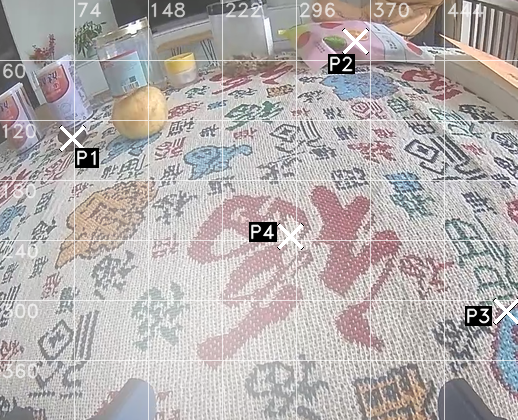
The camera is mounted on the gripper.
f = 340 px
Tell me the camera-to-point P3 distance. 0.129 m
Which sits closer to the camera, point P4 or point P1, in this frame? point P4
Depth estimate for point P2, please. 0.407 m
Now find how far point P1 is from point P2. 0.394 m
